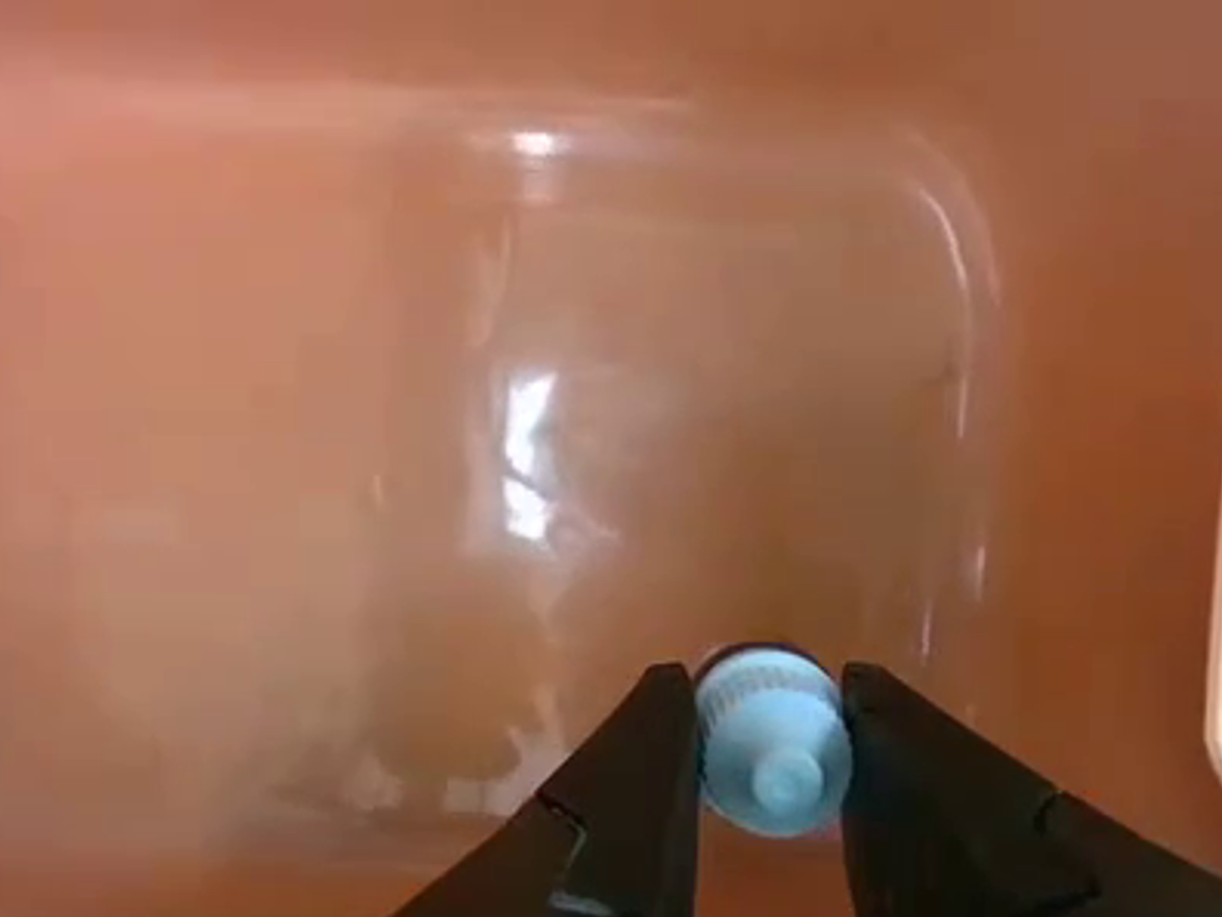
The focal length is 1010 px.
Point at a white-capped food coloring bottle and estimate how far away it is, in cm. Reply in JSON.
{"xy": [760, 736], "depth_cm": 9.4}
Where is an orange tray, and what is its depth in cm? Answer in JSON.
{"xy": [171, 186], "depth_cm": 14.5}
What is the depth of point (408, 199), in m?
0.14
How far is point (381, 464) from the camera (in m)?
0.15
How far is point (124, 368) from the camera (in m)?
0.15
